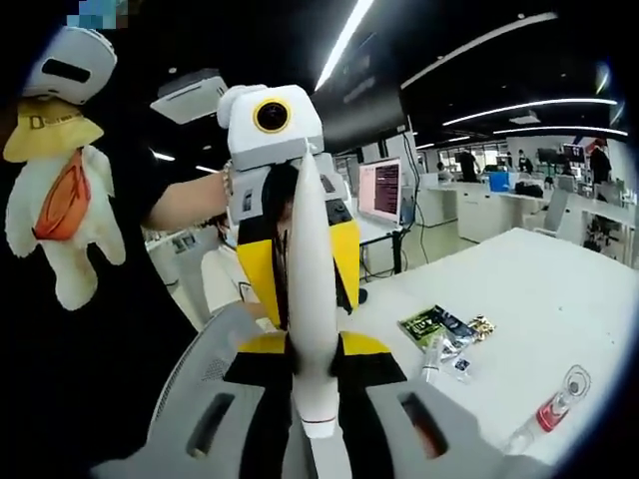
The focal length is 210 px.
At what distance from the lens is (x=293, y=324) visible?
3.50 inches

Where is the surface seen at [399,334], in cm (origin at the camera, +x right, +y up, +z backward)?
(17.6, -19.9, -38.9)

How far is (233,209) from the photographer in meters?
0.136

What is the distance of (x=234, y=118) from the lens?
0.133m

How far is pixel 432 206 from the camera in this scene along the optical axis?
129.52 inches

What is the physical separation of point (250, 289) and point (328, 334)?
756mm

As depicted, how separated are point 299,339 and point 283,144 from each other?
0.136 meters

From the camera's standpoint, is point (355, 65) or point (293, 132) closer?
point (293, 132)

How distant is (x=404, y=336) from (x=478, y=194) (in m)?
2.674

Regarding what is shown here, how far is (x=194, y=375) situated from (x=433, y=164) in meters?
5.809

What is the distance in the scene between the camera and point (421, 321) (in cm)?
40.3

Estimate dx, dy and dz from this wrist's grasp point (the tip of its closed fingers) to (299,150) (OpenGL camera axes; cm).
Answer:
(-2.5, 12.8, -3.0)

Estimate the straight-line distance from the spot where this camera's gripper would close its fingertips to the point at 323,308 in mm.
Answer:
51

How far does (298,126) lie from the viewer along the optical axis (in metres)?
0.143

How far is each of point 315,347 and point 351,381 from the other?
2.6 centimetres

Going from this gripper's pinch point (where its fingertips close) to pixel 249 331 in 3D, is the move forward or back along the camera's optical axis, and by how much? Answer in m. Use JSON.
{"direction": "forward", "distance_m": 0.199}

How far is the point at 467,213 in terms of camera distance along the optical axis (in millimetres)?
2357

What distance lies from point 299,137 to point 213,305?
0.769 metres

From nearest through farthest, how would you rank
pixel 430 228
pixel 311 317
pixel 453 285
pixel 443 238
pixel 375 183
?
pixel 311 317 → pixel 453 285 → pixel 375 183 → pixel 443 238 → pixel 430 228

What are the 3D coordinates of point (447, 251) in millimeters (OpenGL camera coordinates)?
(1672, -147, -2316)

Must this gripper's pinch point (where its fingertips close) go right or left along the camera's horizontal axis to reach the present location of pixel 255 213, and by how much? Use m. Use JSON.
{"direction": "left", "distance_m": 0.050}

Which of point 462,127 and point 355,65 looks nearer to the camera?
point 355,65

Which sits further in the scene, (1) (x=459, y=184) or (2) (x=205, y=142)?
(2) (x=205, y=142)

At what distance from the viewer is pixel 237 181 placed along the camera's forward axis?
15.7 cm

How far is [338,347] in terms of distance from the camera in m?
0.091

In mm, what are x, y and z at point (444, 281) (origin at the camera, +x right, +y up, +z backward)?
(377, -122, -530)

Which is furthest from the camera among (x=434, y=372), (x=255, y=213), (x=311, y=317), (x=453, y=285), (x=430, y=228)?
(x=430, y=228)
